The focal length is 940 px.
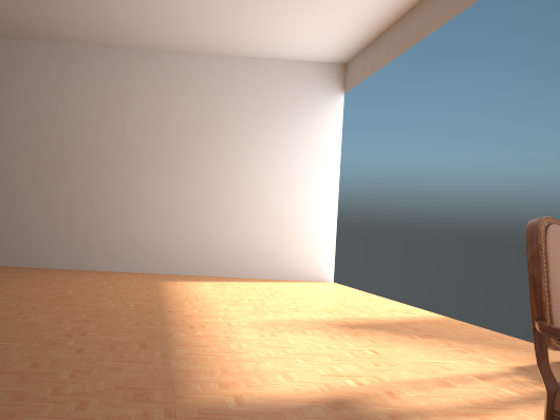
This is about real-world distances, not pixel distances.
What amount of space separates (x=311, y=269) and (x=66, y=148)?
16.1 feet

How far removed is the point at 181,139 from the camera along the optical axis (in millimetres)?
16876

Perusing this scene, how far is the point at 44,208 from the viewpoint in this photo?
16527 millimetres

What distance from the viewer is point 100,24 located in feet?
49.1

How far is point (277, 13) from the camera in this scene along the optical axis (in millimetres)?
13649

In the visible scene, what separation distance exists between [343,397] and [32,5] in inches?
420

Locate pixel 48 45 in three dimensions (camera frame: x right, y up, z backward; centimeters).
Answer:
(-410, 290, -1659)

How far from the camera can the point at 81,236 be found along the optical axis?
16604mm

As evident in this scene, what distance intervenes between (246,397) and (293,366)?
1224mm

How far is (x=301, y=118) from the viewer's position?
17.2 m

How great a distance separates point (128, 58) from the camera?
16.8m

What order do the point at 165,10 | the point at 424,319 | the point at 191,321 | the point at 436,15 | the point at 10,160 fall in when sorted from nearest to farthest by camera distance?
the point at 191,321, the point at 424,319, the point at 436,15, the point at 165,10, the point at 10,160

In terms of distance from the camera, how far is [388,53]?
14.2 metres

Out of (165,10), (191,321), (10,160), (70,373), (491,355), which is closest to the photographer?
(70,373)

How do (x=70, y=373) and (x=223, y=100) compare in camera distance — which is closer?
(x=70, y=373)

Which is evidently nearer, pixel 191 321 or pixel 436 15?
pixel 191 321

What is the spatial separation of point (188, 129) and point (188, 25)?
259 centimetres

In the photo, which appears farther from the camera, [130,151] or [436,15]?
[130,151]

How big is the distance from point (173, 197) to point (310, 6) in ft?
16.6

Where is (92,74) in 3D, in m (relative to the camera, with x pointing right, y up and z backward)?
(-3.34, 2.41, -16.69)

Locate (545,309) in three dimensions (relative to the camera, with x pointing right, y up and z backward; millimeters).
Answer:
(778, -294, -2767)

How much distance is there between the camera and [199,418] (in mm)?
4071

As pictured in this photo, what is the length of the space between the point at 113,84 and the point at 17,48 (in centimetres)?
179
